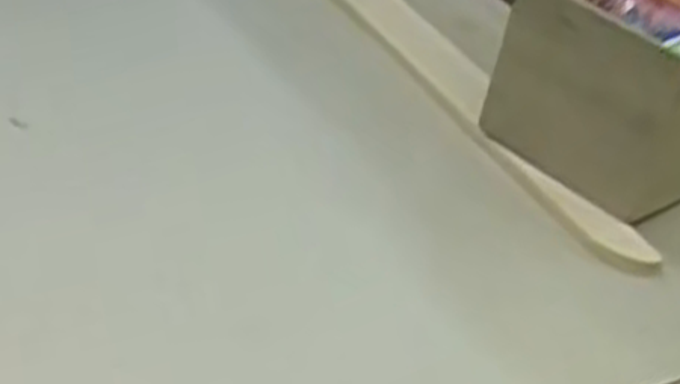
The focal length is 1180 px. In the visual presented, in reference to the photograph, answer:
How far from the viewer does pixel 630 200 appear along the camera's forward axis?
2.406 feet

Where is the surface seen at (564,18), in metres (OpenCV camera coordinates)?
(0.136, -0.105, 0.721)

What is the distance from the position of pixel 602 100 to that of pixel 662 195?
0.079 meters

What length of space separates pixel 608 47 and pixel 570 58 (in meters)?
0.029

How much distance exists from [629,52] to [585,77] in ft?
0.114

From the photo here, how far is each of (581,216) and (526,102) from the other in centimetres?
9.5

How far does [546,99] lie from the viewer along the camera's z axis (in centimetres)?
74.4

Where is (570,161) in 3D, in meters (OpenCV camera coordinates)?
(0.141, -0.019, 0.730)

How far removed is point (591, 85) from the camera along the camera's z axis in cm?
71.6

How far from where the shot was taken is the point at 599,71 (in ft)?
2.333

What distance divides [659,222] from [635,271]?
0.053 metres

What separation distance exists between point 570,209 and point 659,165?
0.069 metres

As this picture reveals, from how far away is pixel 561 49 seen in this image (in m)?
0.728

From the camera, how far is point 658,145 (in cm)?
70.9

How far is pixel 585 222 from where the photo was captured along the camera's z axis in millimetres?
696

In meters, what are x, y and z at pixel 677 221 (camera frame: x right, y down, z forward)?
(0.211, 0.018, 0.748)

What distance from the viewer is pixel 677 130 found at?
0.713m

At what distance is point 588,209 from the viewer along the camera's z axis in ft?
2.294
